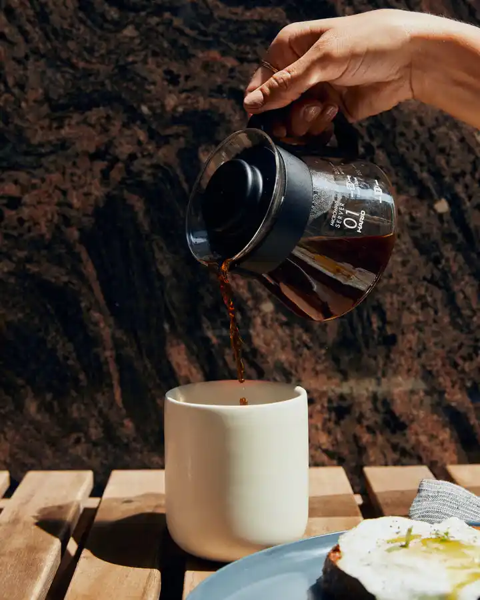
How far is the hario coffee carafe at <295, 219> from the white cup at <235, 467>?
About 0.145 meters.

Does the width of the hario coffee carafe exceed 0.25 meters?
No.

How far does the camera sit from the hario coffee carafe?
About 0.628 meters.

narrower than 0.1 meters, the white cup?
Yes.

